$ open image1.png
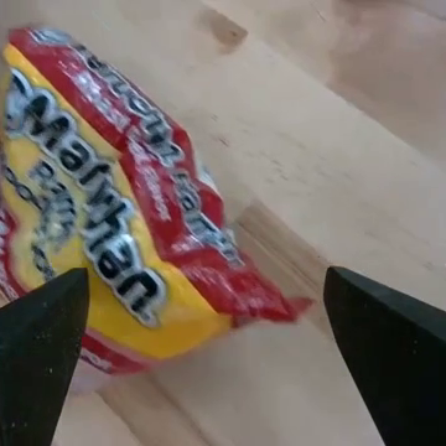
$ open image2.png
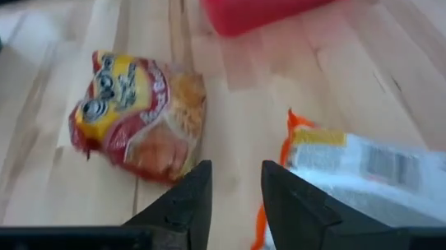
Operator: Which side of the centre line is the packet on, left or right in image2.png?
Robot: Left
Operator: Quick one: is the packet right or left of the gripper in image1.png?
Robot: Left
